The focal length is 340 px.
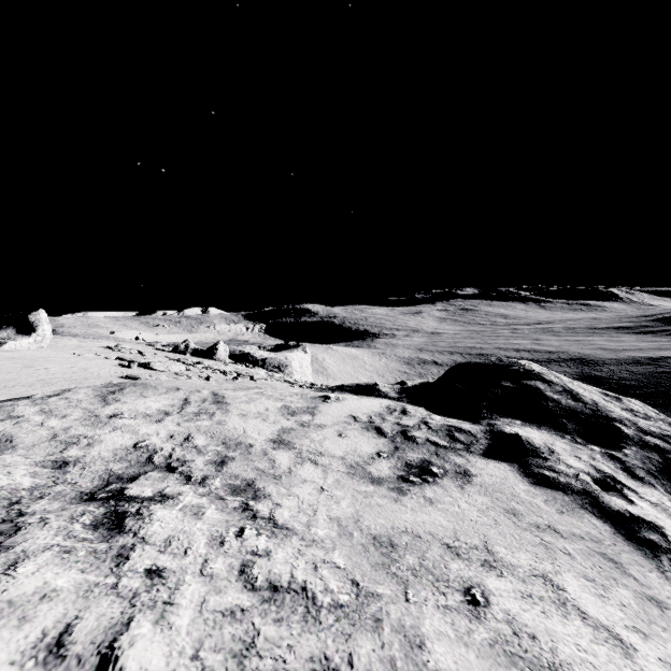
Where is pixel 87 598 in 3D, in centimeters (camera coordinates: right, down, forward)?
(-212, 226, 293)

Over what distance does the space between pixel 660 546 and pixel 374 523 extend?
449 centimetres

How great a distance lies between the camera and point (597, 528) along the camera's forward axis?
5.50 metres

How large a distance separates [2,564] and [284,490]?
126 inches

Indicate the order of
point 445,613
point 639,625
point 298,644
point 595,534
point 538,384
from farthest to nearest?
point 538,384 > point 595,534 > point 639,625 > point 445,613 > point 298,644

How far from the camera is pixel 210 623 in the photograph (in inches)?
117

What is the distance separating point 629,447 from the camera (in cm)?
816

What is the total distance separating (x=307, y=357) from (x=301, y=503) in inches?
2360

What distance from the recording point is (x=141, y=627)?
2760 millimetres

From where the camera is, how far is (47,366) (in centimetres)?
1554

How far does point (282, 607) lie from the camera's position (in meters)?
3.27

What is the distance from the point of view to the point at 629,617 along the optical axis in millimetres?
3846

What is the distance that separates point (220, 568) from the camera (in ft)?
11.8

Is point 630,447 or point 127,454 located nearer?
point 127,454

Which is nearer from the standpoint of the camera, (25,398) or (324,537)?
(324,537)

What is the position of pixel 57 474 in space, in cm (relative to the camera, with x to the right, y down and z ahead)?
(-426, 216, 528)

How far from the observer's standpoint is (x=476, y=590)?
3863mm

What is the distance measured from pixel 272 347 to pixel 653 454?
63.8 metres

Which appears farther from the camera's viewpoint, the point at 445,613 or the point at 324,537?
the point at 324,537

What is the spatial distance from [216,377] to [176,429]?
1648 centimetres

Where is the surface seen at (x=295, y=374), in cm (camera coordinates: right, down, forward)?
(-587, 599, 5035)

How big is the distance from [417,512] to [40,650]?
4441mm

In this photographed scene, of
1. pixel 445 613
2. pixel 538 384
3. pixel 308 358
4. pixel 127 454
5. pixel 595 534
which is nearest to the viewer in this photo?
pixel 445 613
